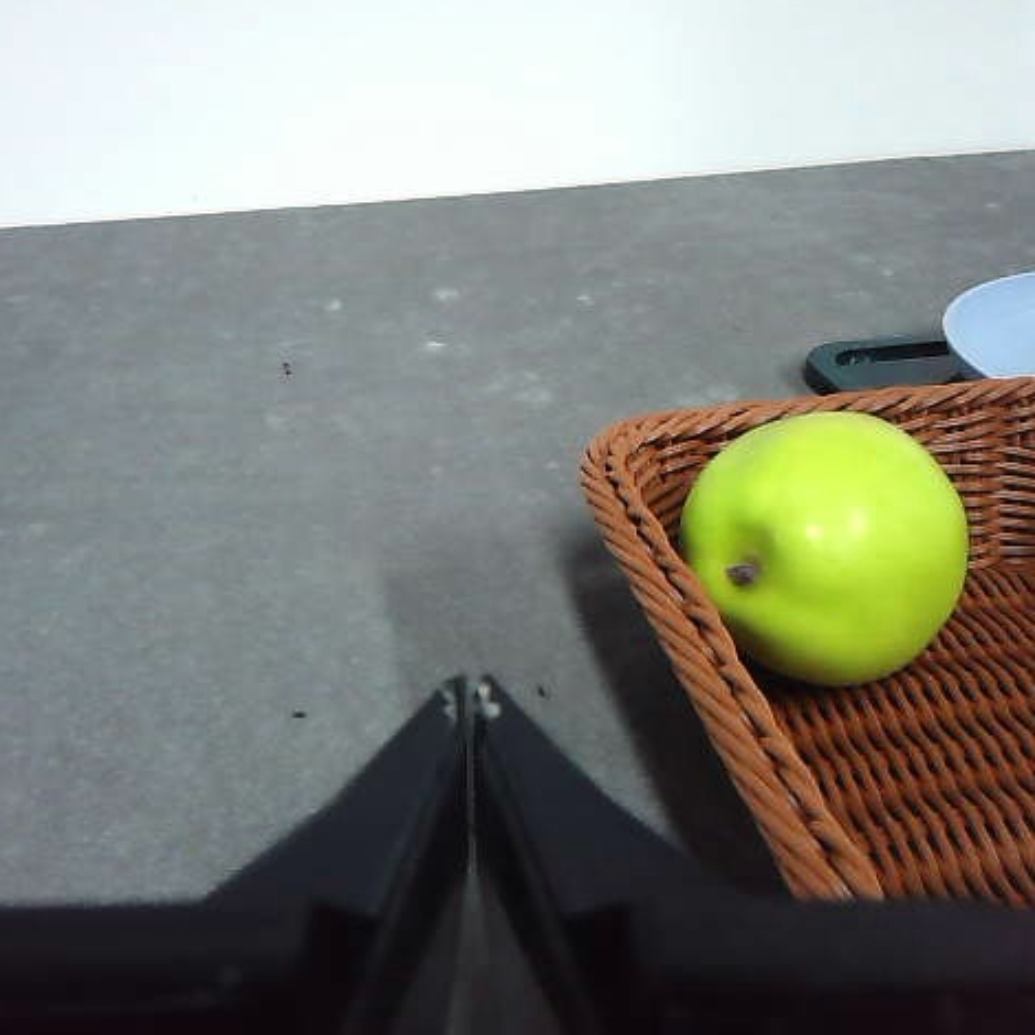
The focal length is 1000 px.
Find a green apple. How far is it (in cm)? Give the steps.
Location: (822, 529)
Edge pixels: (762, 426), (904, 664)
Span in pixels = √((904 - 762)² + (664 - 426)²) = 277 px
Real span ≈ 7.2 cm
Distance from the camera = focal length · real span / span in pixels = 1000 · 7.2 / 277 = 26.0 cm
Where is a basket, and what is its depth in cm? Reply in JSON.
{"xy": [989, 771], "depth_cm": 26.0}
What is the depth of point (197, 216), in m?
0.727
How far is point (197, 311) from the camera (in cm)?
57.4
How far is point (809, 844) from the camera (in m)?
0.180
